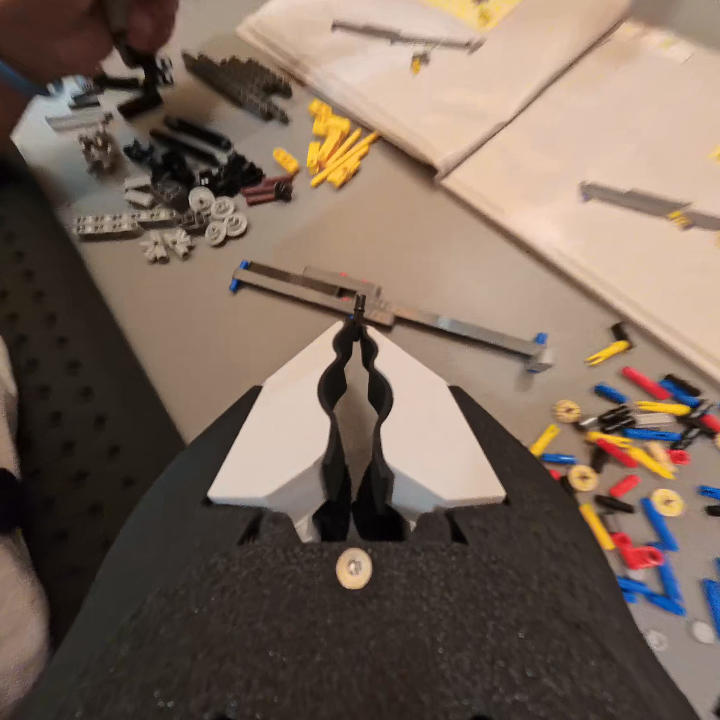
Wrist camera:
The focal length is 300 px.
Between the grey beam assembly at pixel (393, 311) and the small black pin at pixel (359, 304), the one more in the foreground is the small black pin.
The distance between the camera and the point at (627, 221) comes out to 18.9 cm.
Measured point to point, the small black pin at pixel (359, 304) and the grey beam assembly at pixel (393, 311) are 3.9 cm apart.
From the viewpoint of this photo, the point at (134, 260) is 23.3 cm away.
